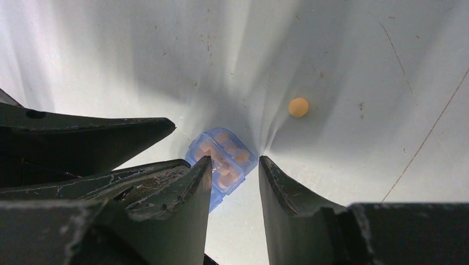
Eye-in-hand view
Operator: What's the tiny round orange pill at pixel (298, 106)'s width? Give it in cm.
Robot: 1.1 cm
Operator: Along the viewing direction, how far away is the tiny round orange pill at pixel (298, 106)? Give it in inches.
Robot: 5.1 in
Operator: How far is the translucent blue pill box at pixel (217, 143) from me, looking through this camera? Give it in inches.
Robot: 6.2 in
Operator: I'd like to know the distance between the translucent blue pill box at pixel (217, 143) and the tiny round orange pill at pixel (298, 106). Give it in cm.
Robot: 5.9 cm
